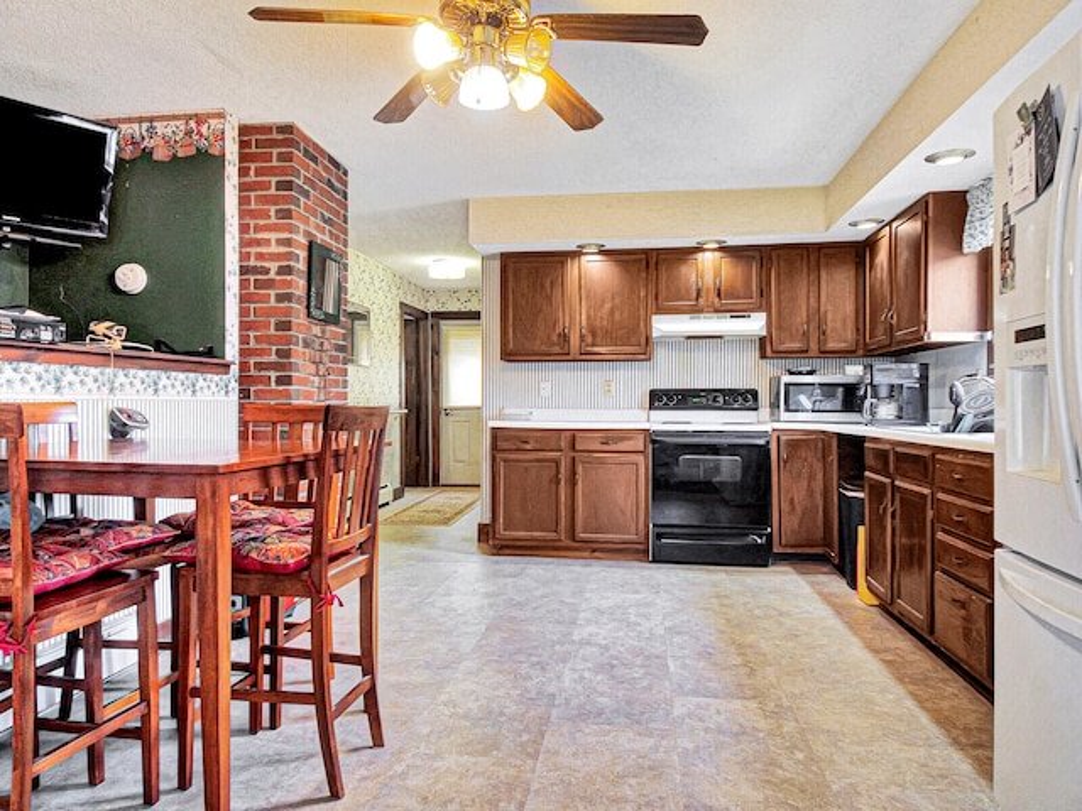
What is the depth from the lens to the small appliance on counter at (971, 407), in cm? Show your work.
Edges: (971, 374), (971, 433)
Real size across the view: about 24.1 cm
Size in the image = 433 - 374 = 59 px
Focal length: about 690 px
Distance from the camera = focal length * real size / size in the image = 690 * 24.1 / 59 = 281.8 cm
